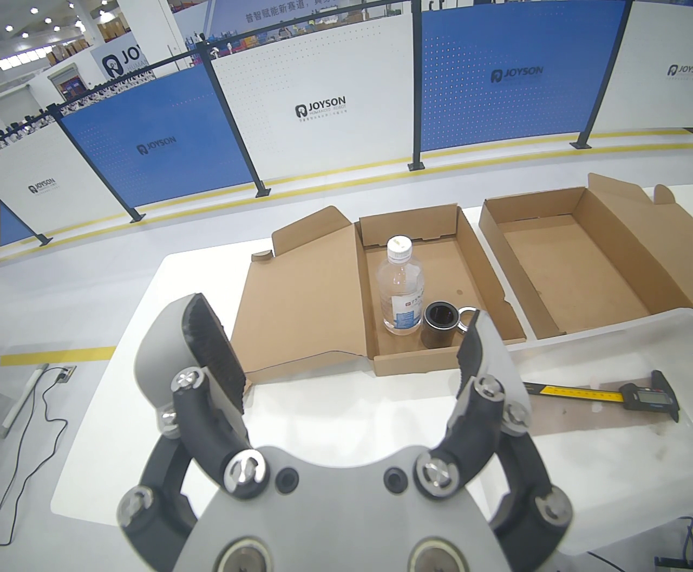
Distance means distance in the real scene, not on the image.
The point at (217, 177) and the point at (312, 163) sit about 0.95 meters from each other.
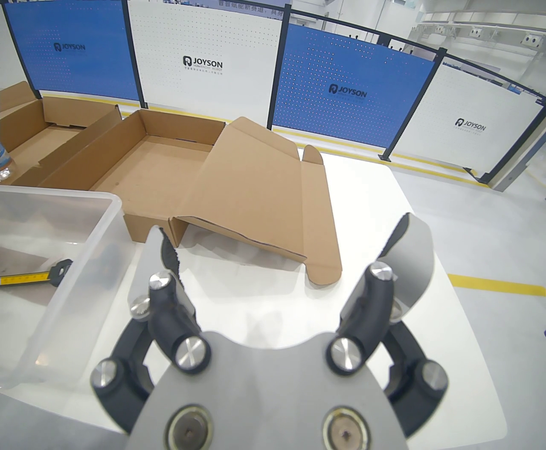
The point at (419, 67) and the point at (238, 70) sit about 1.75 meters from each other.
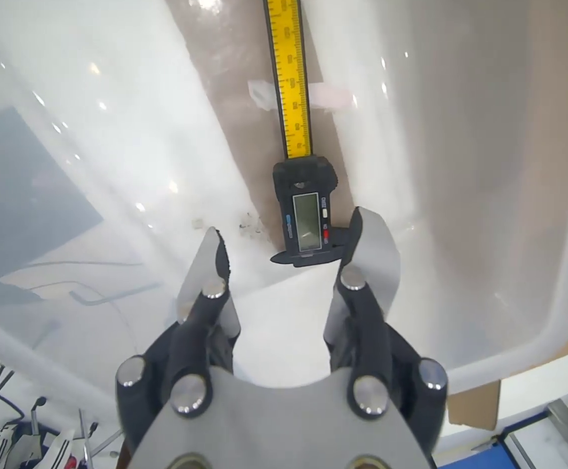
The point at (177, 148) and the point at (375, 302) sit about 0.13 meters from each other.
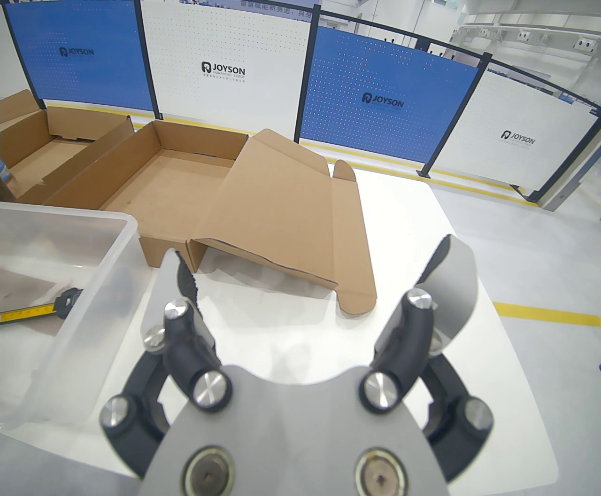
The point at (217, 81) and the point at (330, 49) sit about 1.08 meters from each other.
